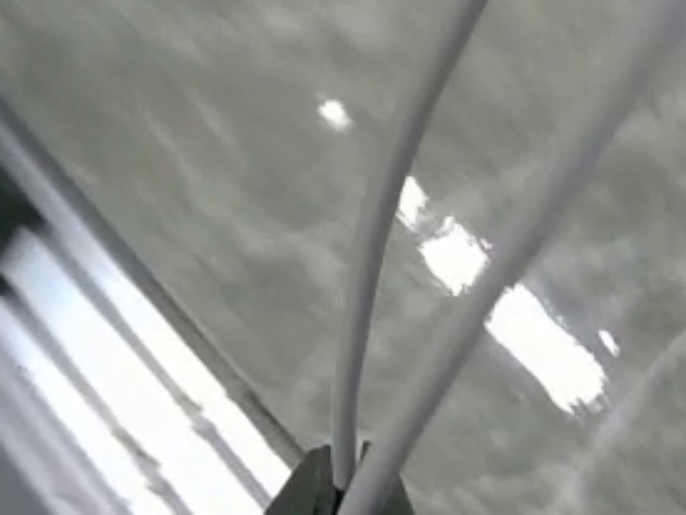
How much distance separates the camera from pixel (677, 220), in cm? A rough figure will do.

27 cm

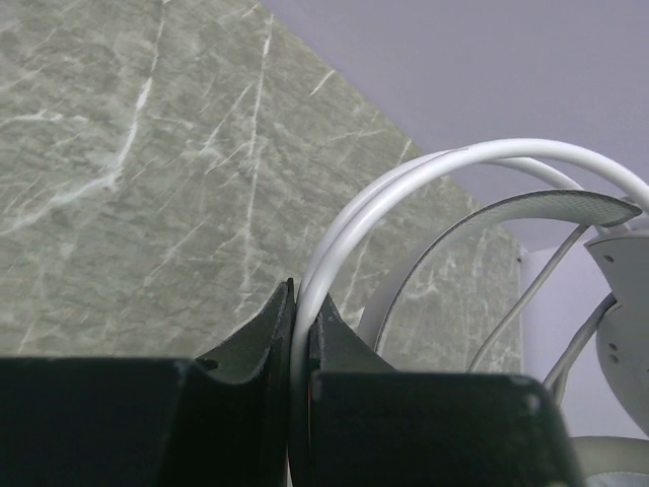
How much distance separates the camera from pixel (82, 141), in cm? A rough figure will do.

27 cm

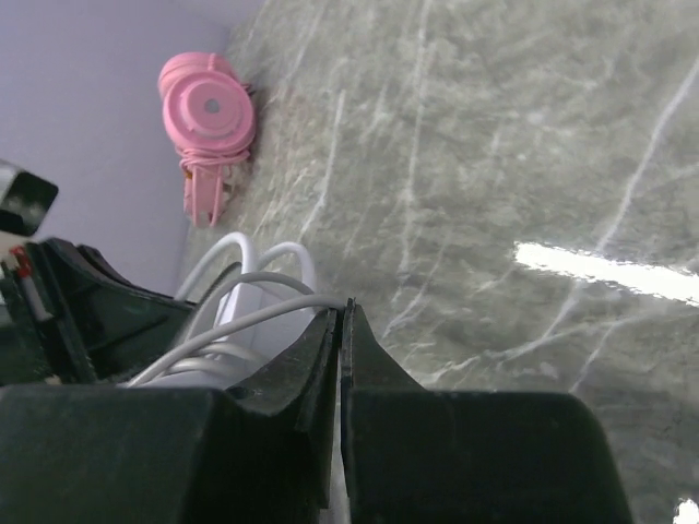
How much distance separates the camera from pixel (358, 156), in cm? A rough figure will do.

33 cm

